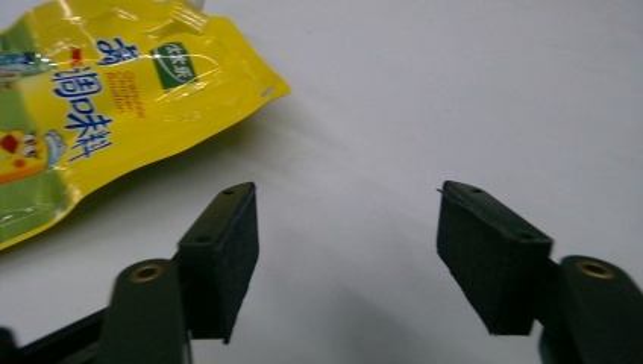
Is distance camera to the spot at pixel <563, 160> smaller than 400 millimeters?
Yes.
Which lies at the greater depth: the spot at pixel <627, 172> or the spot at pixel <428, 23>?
The spot at pixel <428, 23>.
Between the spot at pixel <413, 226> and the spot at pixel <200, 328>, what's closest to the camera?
The spot at pixel <200, 328>.
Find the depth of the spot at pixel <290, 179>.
Around 166 millimeters.
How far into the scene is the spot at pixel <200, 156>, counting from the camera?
Around 172 millimeters.
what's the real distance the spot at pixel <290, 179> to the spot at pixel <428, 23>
Around 186 millimeters.
